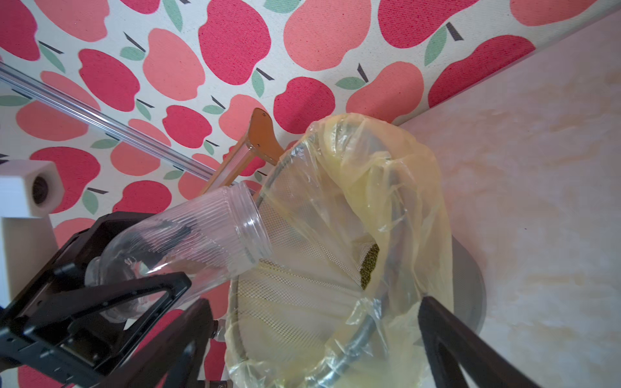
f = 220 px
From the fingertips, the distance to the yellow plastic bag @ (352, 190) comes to 11 centimetres.
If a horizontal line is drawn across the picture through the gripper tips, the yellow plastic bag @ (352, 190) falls above it.
